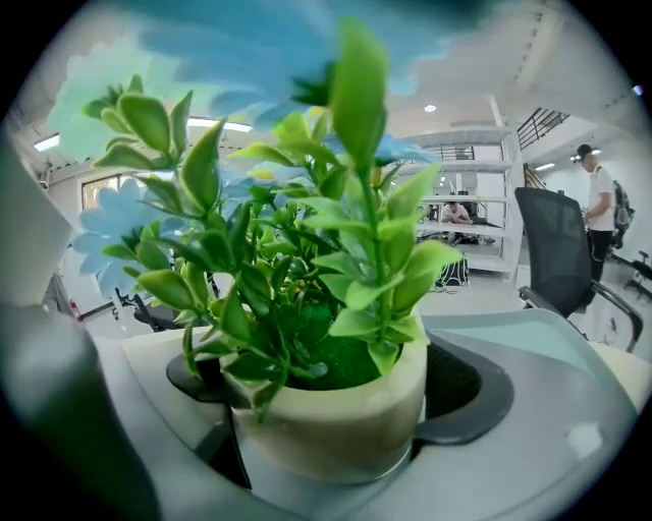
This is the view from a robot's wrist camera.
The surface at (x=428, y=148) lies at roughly 1.82m from the camera.
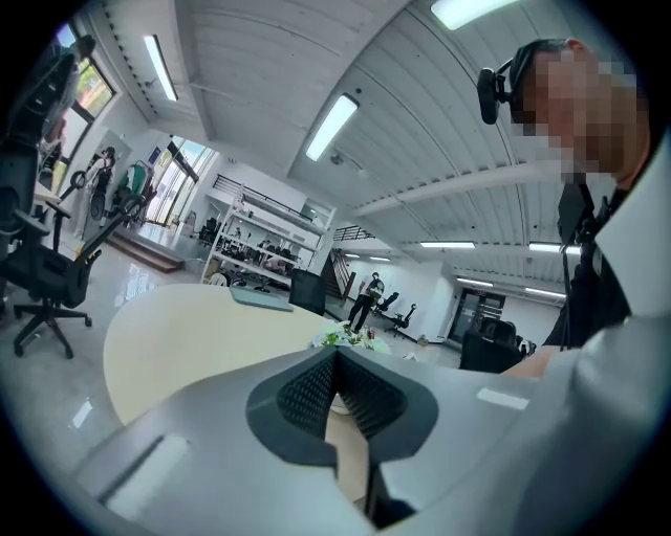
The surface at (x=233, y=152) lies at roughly 2.65m from the camera.
